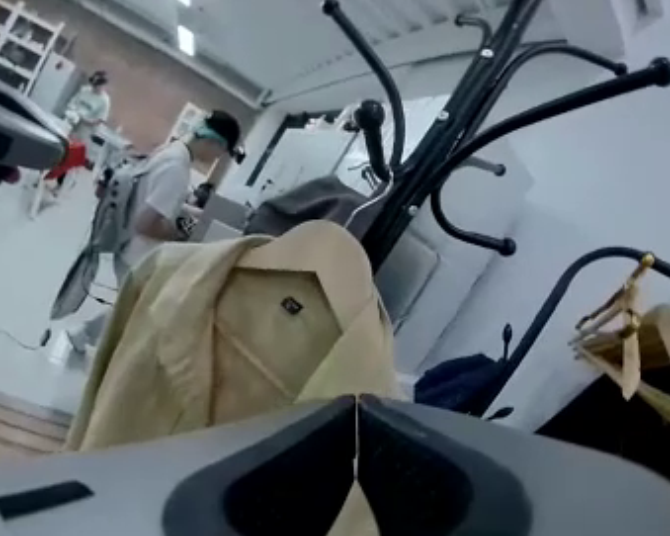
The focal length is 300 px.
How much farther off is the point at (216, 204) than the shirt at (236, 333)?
1.11 m
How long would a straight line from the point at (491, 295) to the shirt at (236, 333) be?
0.76 m
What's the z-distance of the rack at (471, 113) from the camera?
0.27 m
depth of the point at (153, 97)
4.21 m
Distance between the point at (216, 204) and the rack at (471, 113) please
1.35 m
